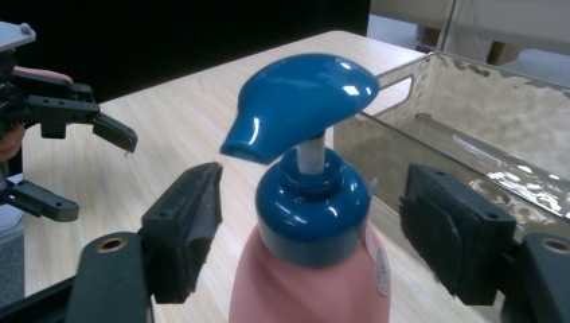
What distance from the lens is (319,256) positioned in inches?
3.55

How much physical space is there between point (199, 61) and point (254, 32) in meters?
0.237

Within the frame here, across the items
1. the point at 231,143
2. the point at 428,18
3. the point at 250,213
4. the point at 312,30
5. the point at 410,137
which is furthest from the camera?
the point at 428,18

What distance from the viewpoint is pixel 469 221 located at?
6.7cm

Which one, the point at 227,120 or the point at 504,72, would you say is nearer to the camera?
the point at 504,72

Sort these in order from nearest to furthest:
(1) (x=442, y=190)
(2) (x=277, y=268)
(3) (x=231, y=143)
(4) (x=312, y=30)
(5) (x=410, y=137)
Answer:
(3) (x=231, y=143) → (1) (x=442, y=190) → (2) (x=277, y=268) → (5) (x=410, y=137) → (4) (x=312, y=30)

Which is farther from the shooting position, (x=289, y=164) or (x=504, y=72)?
(x=504, y=72)

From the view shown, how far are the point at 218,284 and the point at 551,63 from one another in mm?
2456

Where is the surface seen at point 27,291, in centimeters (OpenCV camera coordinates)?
(-19.1, 9.7, 21.7)

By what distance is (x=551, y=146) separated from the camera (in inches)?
10.22

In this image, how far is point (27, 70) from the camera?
0.782ft

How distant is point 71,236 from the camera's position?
0.253 meters

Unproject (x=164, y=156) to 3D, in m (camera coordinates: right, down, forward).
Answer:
(-0.136, -0.005, 0.331)

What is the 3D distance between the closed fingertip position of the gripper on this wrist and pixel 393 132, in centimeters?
11.8

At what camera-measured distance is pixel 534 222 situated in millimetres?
150

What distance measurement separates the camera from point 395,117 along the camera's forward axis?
0.326 meters

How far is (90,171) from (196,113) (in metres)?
0.145

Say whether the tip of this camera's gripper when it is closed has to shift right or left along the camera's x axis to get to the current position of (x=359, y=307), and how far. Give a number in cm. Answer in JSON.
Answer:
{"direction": "right", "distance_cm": 1.7}

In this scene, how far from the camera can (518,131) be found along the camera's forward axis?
0.906ft

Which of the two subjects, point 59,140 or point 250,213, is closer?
point 250,213

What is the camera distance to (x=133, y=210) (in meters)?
0.271

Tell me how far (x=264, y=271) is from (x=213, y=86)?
15.85 inches

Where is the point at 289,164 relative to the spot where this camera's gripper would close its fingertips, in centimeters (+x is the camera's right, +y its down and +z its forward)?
(-0.7, -0.5, -2.3)

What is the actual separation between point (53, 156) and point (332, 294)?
0.387 m

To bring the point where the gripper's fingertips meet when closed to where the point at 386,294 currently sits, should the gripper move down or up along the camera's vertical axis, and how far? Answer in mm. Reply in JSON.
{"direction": "down", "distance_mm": 45}

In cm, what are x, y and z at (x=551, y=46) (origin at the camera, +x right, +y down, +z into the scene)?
(113.4, -48.8, 123.5)
